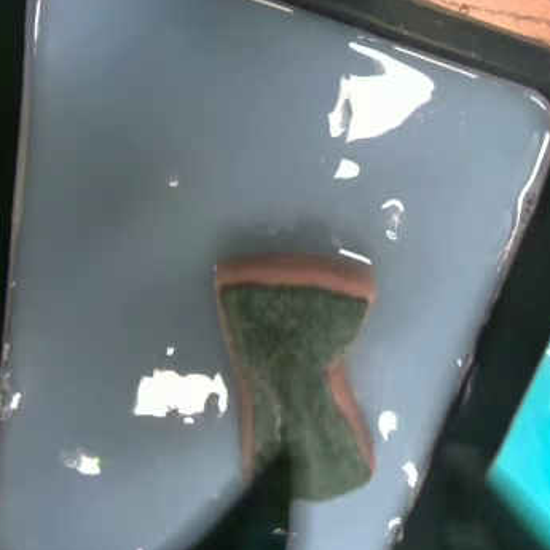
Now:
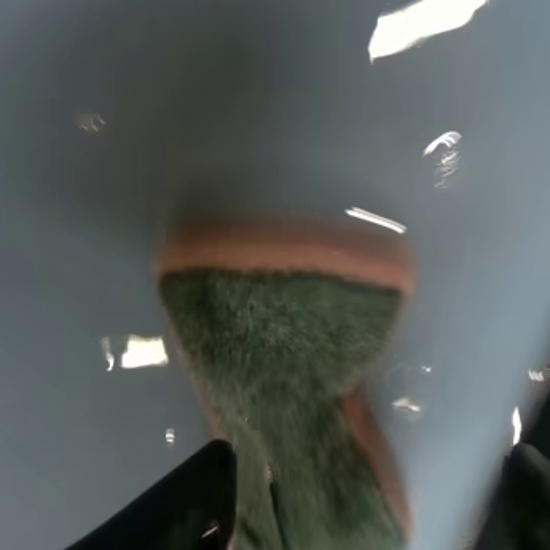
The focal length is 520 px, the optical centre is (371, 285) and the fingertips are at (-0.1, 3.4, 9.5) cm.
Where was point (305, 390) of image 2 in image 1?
[306, 361]
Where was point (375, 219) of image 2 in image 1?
[352, 254]
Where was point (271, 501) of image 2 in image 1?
[280, 438]
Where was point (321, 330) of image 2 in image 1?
[316, 323]
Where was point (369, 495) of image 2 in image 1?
[345, 438]
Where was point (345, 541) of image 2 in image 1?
[329, 469]
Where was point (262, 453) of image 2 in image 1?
[275, 405]
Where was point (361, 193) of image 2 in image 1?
[341, 237]
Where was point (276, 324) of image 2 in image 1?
[290, 318]
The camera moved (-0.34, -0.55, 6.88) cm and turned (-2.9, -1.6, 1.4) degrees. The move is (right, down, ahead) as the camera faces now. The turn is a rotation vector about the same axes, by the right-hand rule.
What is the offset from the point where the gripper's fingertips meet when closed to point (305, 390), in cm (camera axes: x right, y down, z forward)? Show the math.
In image 1: (306, 361)
Lens distortion: small
Corrected for the turn = (306, 361) rotated by (2.9, 1.6, -1.4) degrees = (323, 335)
Parallax in y = 335 − 390 = -55 px
Pixels from centre = 335 − 285 = 50 px
Depth = (focal length × move down − pixels from centre × move ahead) / parallax = (520 × (-0.55) − 50 × 6.88) / (-55) = (-286 − 344) / (-55) = -630 / (-55) = 11.5 cm
Right of the camera = (x − centre x) × depth / focal length = (305 − 371) × 11.5 / 520 = -1.5 cm
Down from the camera = (y − centre y) × depth / focal length = (390 − 285) × 11.5 / 520 = 2.3 cm
From the fingertips = (right, down, depth) − fingertips = (-1.5, 2.3, 11.5) − (-0.1, 3.4, 9.5) = (-1.4, -1.1, 2.0) cm
Is that point where the fingertips would close? no
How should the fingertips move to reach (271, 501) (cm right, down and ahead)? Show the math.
In image 1: (280, 438)
Lens distortion: small
Corrected for the turn = (280, 438) rotated by (2.9, 1.6, -1.4) degrees = (299, 411)
Parallax in y = 411 − 501 = -90 px
Pixels from centre = 411 − 285 = 126 px
Depth = (focal length × move down − pixels from centre × move ahead) / parallax = (520 × (-0.55) − 126 × 6.88) / (-90) = (-286 − 866.88) / (-90) = -1152.88 / (-90) = 12.8 cm
Right of the camera = (x − centre x) × depth / focal length = (271 − 371) × 12.8 / 520 = -2.5 cm
Down from the camera = (y − centre y) × depth / focal length = (501 − 285) × 12.8 / 520 = 5.3 cm
From the fingertips = (right, down, depth) − fingertips = (-2.5, 5.3, 12.8) − (-0.1, 3.4, 9.5) = (-2.4, 1.9, 3.3) cm
Is that point where the fingertips would close? no
